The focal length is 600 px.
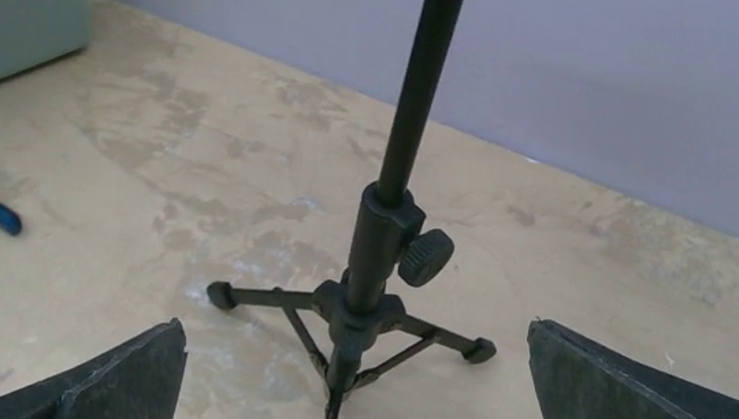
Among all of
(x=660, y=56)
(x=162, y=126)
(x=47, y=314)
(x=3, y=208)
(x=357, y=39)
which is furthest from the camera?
(x=357, y=39)

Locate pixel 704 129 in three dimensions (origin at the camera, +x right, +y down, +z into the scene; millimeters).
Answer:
(243, -58, 429)

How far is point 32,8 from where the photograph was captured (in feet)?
1.408

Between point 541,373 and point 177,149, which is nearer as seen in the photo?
point 541,373

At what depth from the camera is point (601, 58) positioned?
425 mm

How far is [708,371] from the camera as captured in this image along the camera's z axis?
37.9 cm

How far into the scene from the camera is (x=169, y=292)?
0.355 metres

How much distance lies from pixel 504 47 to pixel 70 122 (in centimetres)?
33.0

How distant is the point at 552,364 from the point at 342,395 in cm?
19.4

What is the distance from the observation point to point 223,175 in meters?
0.425

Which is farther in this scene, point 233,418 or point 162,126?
point 162,126

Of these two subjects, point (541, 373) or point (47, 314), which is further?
point (47, 314)

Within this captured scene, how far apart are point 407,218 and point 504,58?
29.1 cm

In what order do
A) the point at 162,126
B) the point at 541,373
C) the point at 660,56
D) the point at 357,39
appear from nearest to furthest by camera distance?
1. the point at 541,373
2. the point at 660,56
3. the point at 162,126
4. the point at 357,39

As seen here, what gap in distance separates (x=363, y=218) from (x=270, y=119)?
0.284m

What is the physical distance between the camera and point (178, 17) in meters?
0.545

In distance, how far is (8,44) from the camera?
1.420 feet

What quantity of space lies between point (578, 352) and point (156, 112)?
1.358 ft

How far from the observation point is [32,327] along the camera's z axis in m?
0.326

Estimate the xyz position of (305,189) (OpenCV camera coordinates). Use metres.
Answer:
(-0.046, -0.014, 0.430)

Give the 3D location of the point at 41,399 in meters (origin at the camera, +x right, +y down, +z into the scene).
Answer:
(-0.050, 0.029, 0.090)

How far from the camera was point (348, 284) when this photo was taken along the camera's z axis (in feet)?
0.803

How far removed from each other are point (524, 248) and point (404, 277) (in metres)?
0.238
